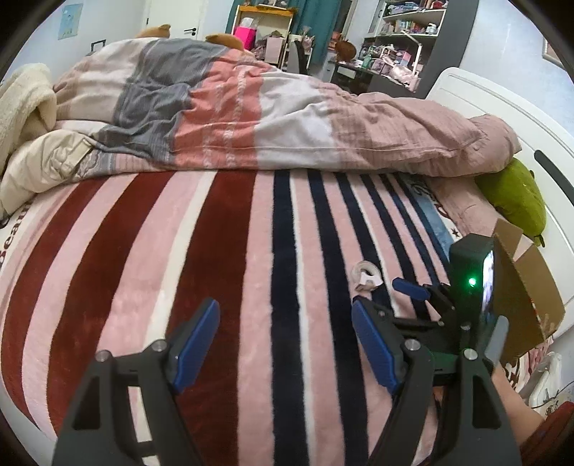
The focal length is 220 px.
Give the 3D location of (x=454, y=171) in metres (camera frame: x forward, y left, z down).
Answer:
(0.461, -0.472, -0.201)

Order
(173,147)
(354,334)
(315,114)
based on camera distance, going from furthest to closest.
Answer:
(315,114)
(173,147)
(354,334)

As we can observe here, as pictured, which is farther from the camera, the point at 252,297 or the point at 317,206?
the point at 317,206

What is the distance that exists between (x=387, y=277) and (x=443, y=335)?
16.2 cm

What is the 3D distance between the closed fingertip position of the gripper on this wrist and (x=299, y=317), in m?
0.110

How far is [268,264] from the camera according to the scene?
0.266 metres

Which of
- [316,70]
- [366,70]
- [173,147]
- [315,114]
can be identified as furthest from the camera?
[316,70]

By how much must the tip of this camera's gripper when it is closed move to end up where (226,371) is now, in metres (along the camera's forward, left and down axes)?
(0.042, 0.055, 0.084)

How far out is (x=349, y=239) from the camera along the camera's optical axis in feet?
1.085

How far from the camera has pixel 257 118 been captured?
1.182 ft

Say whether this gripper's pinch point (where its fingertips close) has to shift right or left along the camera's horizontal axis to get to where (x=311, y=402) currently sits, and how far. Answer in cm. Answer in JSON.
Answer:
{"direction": "right", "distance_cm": 2.4}

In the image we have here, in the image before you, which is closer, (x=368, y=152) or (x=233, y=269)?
(x=233, y=269)

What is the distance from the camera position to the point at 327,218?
35.4cm

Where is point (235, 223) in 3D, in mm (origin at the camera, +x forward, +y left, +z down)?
(296, 70, -26)

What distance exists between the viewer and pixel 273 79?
372 mm

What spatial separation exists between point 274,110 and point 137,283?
0.370 meters

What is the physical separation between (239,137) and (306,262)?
0.247 metres

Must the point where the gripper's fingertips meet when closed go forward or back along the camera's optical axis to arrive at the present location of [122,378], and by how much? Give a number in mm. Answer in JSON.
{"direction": "back", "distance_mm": 74}

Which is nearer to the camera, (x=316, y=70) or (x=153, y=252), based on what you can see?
(x=153, y=252)

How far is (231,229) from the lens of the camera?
28.8 cm

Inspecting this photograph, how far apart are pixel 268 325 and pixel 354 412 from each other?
134 millimetres

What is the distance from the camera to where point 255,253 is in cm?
27.2

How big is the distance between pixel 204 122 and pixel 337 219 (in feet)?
0.960

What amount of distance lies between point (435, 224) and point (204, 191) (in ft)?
1.645

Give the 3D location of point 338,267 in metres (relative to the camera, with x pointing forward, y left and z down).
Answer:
(0.290, -0.070, 0.033)

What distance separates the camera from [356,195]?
1.398ft

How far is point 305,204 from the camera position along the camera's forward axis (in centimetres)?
36.5
